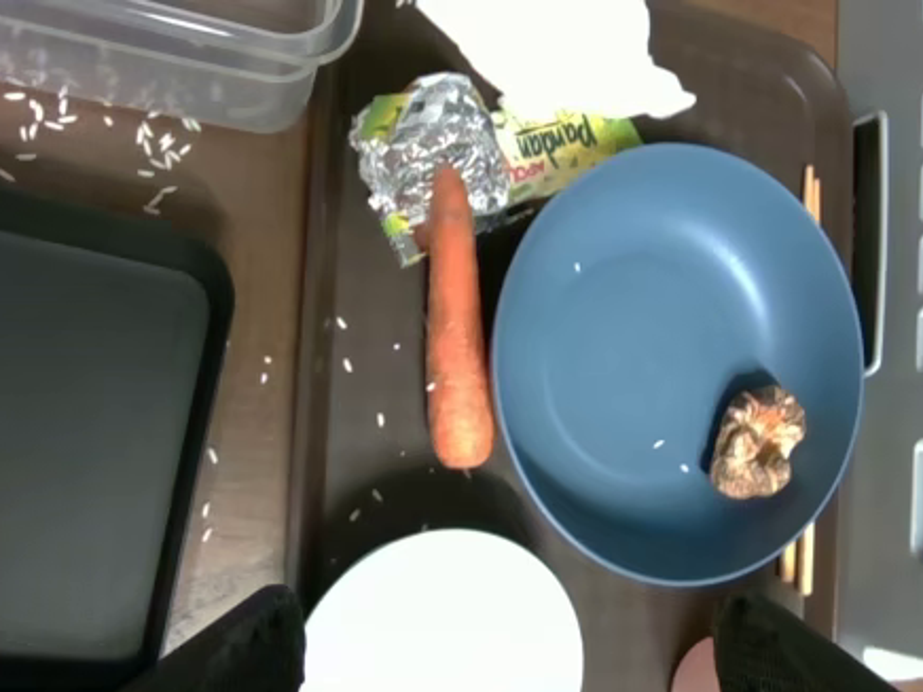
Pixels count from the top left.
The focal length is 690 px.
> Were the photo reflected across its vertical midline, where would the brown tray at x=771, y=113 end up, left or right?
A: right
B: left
B
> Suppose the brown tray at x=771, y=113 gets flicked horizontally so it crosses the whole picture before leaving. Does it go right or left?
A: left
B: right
A
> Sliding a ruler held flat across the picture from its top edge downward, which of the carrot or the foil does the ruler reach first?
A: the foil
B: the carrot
A
